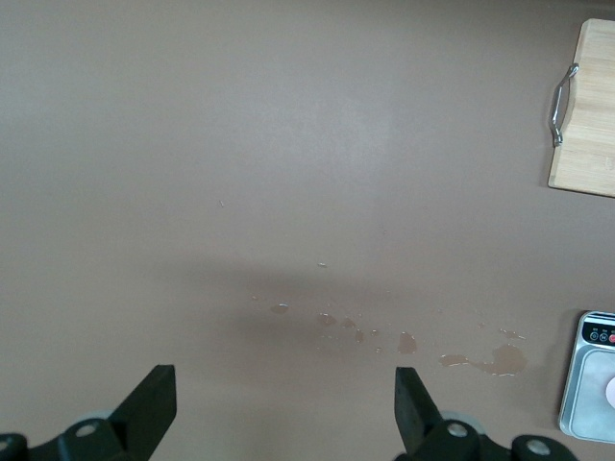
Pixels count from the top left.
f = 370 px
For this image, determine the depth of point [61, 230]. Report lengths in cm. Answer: Around 57.7 cm.
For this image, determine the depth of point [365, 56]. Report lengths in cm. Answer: Around 54.3 cm.
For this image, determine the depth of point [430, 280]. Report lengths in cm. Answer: Around 57.8 cm.
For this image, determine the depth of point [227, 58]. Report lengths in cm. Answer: Around 54.5 cm.
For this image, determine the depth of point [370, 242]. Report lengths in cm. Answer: Around 57.2 cm.
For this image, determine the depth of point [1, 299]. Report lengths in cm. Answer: Around 59.0 cm.
